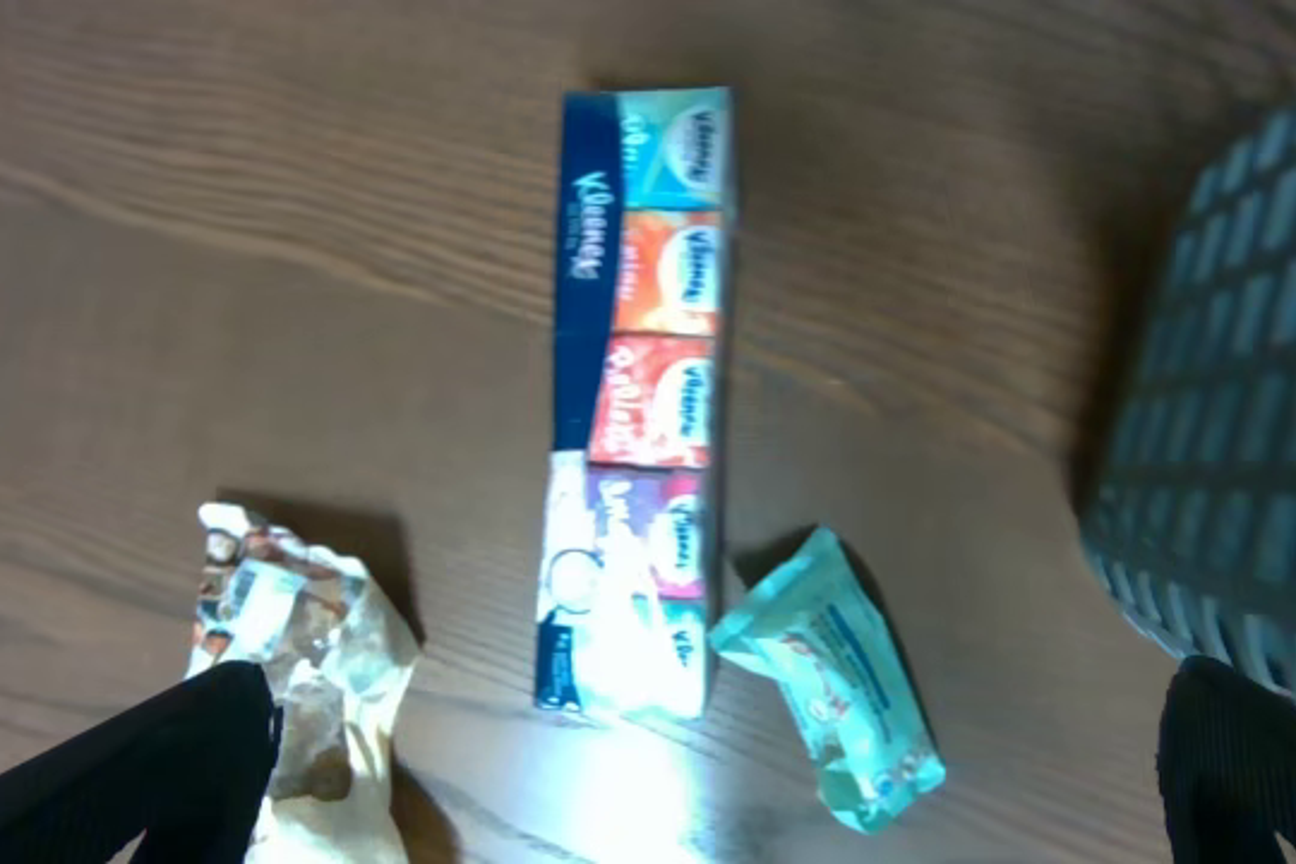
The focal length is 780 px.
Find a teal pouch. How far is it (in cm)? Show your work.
Position in the image: (807, 632)
Opposite edges: (766, 579), (918, 795)
Apparent span = sqrt((918 - 766)**2 + (795 - 579)**2) = 264 px
Physical span ~ 12.1 cm
Depth = focal length * physical span / apparent span = 780 * 12.1 / 264 = 35.8 cm
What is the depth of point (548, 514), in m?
0.33
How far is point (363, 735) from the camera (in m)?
0.38
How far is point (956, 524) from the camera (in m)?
0.37
